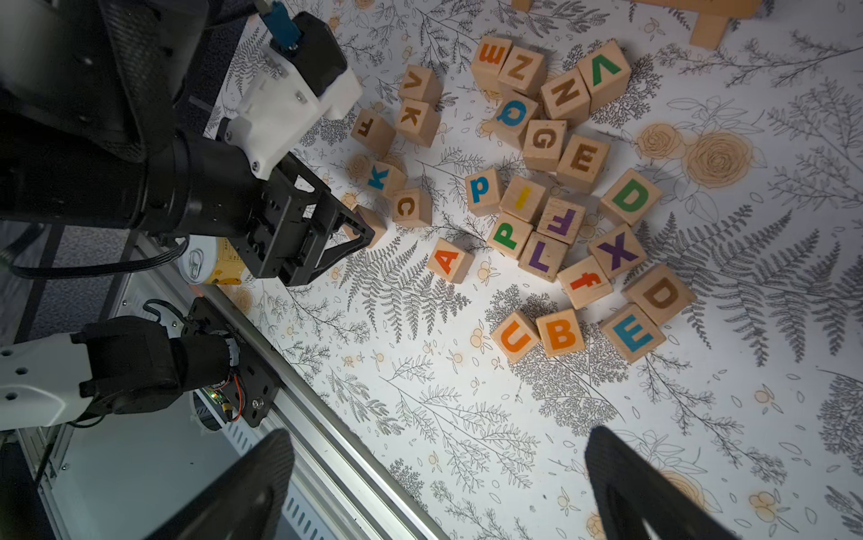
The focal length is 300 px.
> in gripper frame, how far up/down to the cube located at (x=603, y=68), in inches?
up by 4.5 in
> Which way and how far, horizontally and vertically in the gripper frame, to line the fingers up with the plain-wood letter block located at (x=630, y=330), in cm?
right by 13.7 cm / down by 4.3 cm
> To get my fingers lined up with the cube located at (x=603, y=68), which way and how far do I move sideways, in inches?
right by 5.0 in
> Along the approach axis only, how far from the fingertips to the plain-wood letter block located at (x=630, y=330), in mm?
approx. 113 mm
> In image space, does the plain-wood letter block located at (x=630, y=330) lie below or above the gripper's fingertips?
above
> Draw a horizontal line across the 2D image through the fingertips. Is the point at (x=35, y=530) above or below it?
below
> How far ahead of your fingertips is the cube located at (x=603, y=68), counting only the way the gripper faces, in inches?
approx. 8.4 in
